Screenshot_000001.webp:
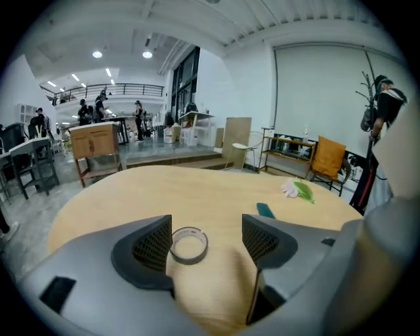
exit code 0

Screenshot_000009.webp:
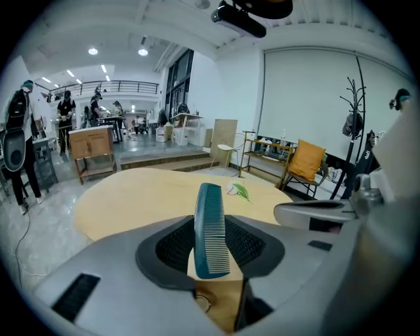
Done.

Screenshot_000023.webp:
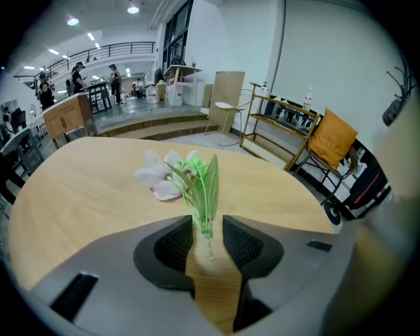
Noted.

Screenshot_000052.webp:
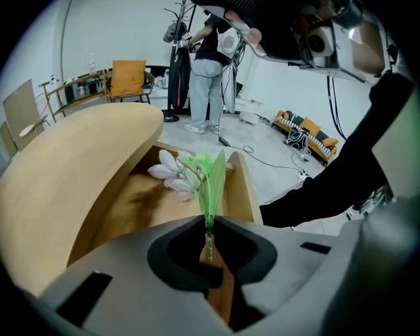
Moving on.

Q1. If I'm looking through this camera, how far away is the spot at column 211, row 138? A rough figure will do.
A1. 1.1 m

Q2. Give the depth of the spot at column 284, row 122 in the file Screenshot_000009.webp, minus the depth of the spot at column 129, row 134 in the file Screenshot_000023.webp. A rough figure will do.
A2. 0.3 m

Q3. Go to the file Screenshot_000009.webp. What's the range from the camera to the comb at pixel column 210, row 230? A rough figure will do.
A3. 0.1 m

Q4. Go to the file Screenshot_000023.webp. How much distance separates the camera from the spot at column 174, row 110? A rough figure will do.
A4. 1.6 m

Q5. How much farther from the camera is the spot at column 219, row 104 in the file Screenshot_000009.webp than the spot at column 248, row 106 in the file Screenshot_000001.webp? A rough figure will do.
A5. 0.4 m

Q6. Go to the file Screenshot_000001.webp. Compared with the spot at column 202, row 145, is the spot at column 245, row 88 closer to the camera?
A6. Yes

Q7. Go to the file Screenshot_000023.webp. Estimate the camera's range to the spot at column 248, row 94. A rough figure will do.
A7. 1.2 m

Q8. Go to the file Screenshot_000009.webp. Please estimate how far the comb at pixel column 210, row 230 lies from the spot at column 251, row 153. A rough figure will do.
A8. 1.6 m

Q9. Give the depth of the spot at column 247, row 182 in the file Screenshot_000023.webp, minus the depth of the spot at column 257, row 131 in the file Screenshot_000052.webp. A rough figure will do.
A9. -1.5 m

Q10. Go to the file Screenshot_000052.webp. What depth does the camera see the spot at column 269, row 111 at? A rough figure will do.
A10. 2.1 m

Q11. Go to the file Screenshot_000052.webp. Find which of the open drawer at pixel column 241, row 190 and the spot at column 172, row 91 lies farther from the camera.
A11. The spot at column 172, row 91

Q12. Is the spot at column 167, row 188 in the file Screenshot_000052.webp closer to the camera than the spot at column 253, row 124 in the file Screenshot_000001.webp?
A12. Yes

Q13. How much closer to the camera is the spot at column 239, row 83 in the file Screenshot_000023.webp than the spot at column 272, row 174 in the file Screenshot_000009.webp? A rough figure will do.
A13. 0.3 m

